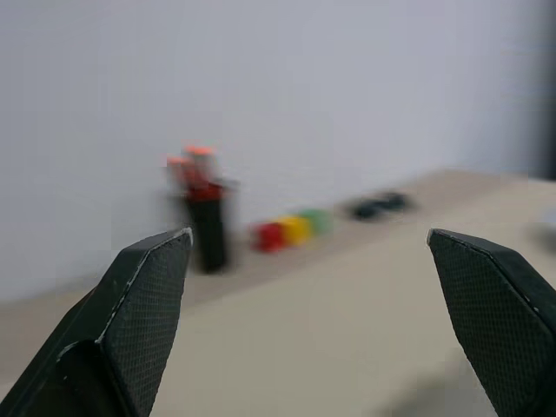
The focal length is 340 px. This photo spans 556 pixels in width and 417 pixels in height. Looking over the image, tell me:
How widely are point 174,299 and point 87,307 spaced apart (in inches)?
1.06

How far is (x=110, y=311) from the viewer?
0.199ft

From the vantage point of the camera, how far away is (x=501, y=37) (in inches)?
34.31

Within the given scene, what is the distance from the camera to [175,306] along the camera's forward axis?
0.09 meters

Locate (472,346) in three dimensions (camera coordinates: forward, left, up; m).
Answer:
(0.081, -0.046, -0.032)

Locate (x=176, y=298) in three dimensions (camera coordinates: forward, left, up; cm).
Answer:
(9.0, 2.7, -2.3)

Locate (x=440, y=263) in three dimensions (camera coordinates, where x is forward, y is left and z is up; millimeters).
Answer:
(99, -47, -15)

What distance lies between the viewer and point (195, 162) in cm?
48.6

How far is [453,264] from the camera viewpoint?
0.09 metres

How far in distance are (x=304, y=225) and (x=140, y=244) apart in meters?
0.51

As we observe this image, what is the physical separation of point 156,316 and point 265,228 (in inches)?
18.91

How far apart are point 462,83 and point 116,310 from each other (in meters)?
0.98

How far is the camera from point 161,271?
80 millimetres

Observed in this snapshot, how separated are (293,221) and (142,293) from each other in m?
0.51

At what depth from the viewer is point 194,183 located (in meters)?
0.48

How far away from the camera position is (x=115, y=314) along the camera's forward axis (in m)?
0.06

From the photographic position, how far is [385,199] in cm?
68.2
